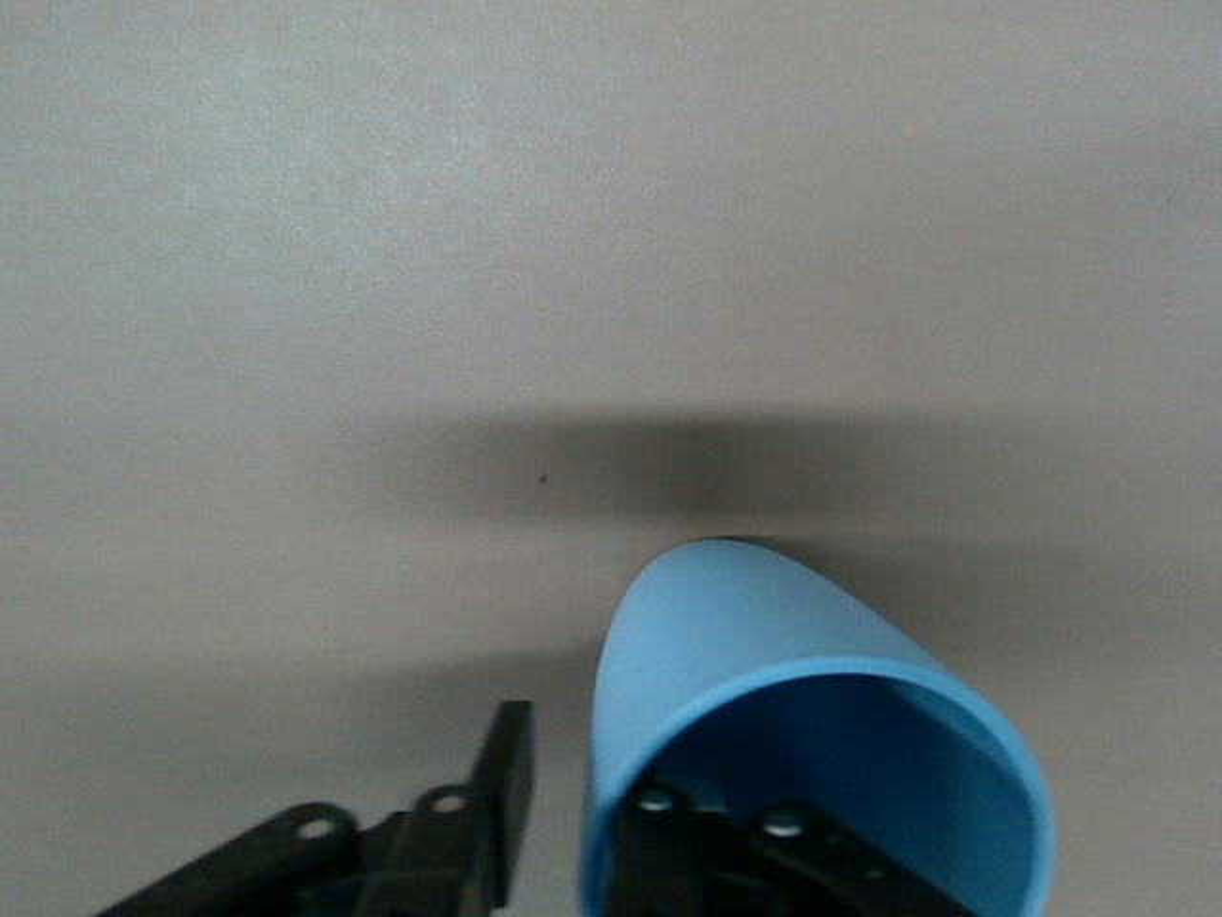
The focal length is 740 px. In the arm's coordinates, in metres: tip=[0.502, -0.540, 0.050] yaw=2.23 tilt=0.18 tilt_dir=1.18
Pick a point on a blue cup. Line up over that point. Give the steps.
Blue cup: at (802, 765)
Spot straight below the gripper: (564, 626)
Error right in the picture ≈ 0.063 m
Error up in the picture ≈ -0.027 m
Picture right, in the arm's axes = (cos(yaw), sin(yaw)) = (cos(2.23), sin(2.23)) = (-0.612, 0.790)
Picture up, in the arm's axes = (-sin(yaw), cos(yaw)) = (-0.790, -0.612)
Move = error right × picture right + error up × picture up = 0.063 × (-0.612, 0.790) + (-0.027) × (-0.790, -0.612) = (-0.017, 0.066) m
Goal = tip + move = (0.502, -0.540) + (-0.017, 0.066) = (0.485, -0.474) m
Distance to move = √((-0.017)² + 0.066²) = 0.068 m
Already lined up (within 0.02 m)? 0.068 ≥ 0.02, so no
